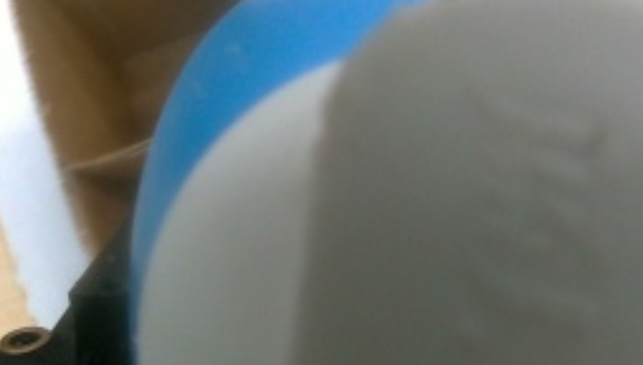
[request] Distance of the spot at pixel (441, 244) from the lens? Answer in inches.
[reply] 2.3 inches
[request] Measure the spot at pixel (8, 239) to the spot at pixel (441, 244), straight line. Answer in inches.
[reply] 16.5 inches
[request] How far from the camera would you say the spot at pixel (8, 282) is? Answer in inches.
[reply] 15.7 inches
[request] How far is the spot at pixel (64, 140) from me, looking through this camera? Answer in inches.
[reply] 9.1 inches
